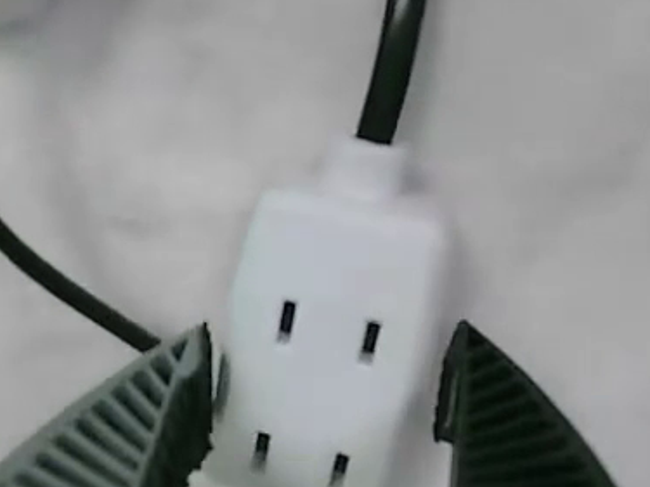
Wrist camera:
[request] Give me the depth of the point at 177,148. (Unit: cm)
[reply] Estimated at 12.8 centimeters.
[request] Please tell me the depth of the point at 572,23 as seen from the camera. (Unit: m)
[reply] About 0.116 meters from the camera.
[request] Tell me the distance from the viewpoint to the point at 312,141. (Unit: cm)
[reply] Roughly 12.5 centimeters.
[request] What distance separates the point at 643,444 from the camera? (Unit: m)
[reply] The camera is 0.136 meters from the point at 643,444.
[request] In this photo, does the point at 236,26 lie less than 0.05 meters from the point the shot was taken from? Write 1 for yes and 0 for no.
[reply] 0
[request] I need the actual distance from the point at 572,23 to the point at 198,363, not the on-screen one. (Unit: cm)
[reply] I'd say 7.4 centimeters.
